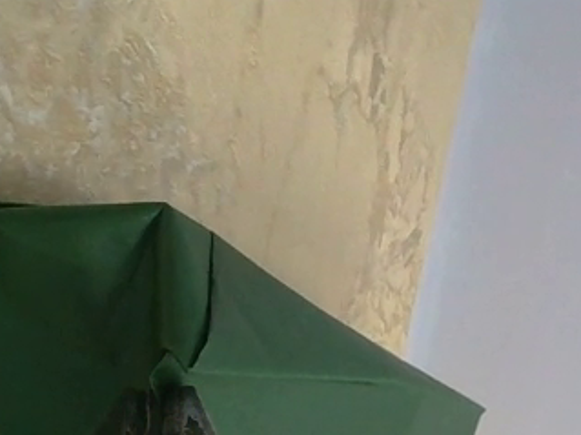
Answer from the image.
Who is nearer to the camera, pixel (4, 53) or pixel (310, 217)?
pixel (4, 53)

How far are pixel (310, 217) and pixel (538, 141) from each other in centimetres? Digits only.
18.1

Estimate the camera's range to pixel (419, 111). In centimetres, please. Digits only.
40.1

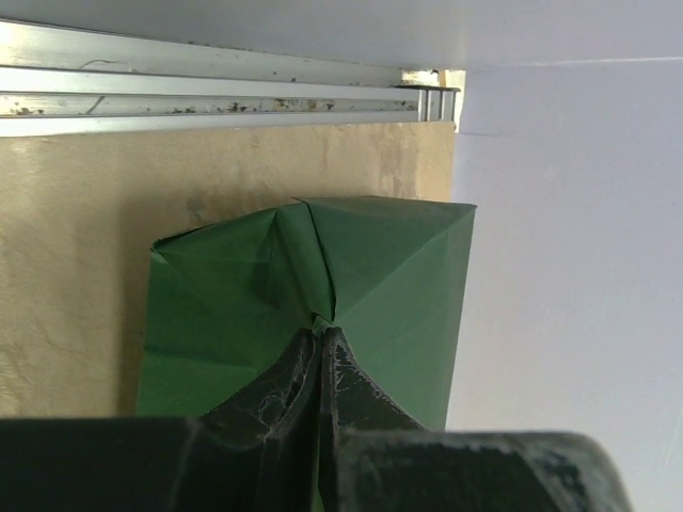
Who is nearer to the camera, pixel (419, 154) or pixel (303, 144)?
pixel (303, 144)

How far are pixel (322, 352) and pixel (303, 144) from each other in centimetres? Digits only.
20.0

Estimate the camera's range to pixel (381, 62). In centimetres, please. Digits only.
38.6

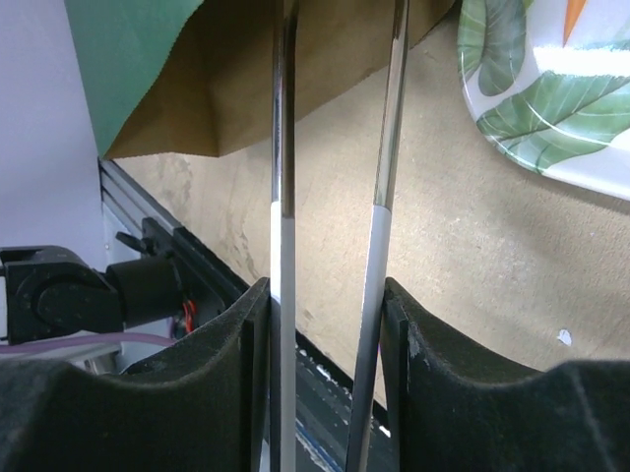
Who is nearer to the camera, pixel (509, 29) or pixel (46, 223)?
pixel (509, 29)

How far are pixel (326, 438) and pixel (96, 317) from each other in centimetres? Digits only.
21.3

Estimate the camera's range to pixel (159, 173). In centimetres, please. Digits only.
45.2

